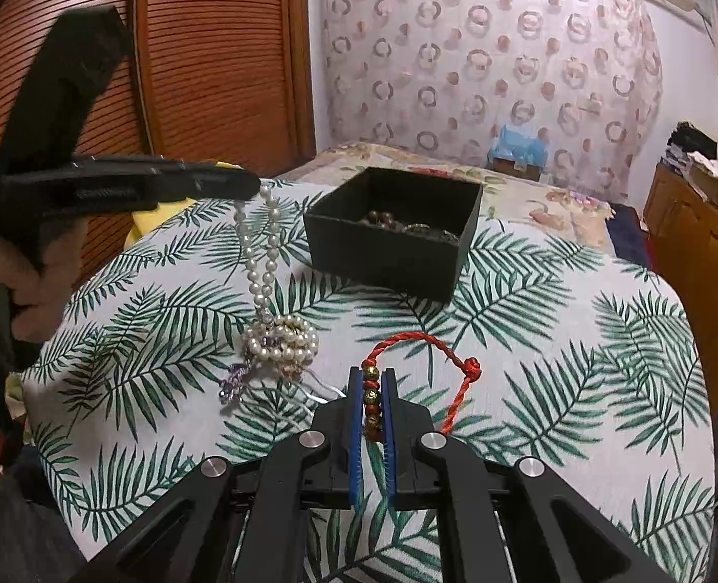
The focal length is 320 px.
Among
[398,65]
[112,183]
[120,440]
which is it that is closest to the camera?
[112,183]

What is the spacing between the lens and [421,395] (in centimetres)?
18.3

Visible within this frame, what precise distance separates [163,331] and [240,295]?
7.9 cm

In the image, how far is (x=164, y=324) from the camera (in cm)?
24.3

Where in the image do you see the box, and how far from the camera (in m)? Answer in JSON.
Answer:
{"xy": [394, 241], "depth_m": 0.224}

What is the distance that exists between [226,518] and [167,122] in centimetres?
106.0

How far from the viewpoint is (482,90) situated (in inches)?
62.74

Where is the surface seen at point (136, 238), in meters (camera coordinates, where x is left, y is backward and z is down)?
(0.496, -0.567, -0.122)

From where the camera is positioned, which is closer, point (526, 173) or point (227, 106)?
point (227, 106)

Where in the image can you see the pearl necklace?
[259,256]

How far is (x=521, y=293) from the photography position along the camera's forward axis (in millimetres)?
245

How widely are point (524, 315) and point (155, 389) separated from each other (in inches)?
11.40

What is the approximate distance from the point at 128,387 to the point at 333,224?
211 millimetres

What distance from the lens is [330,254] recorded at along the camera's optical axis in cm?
26.4

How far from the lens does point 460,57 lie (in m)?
1.507

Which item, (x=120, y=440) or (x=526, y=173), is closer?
(x=120, y=440)

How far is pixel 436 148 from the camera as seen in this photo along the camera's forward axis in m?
1.972

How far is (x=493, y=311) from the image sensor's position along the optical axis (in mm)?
232

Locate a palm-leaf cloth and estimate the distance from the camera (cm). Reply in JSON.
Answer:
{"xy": [553, 365], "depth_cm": 18.7}

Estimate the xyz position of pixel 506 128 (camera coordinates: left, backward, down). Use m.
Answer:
(-0.940, -1.679, -1.063)

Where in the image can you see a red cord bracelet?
[472, 370]
